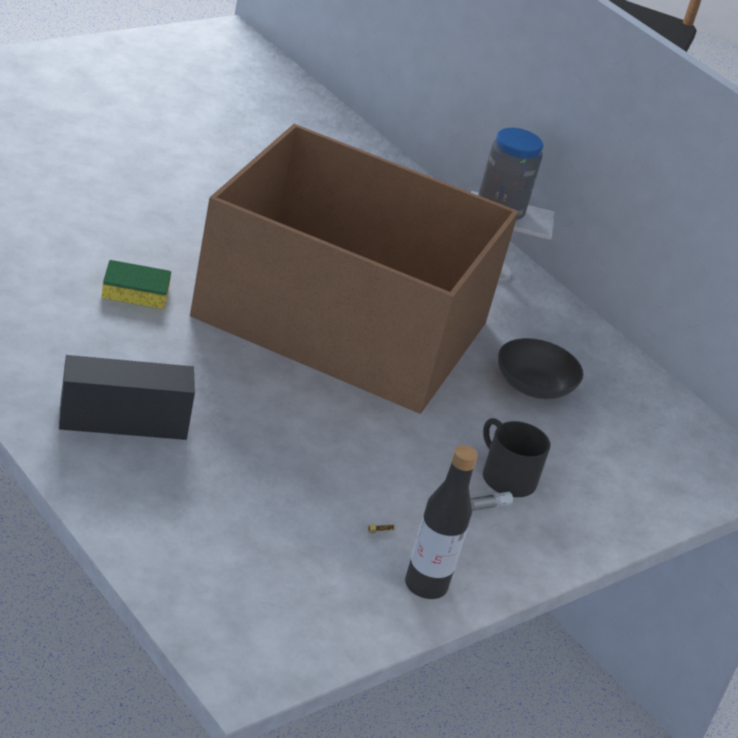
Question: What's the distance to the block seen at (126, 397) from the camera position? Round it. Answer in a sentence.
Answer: The camera is 233 centimetres from the block seen at (126, 397).

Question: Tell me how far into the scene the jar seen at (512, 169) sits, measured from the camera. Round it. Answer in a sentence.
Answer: I'd say 275 centimetres.

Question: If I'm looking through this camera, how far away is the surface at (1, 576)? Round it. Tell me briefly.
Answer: 296 centimetres.

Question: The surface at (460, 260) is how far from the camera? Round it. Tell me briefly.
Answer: Maybe 274 centimetres.

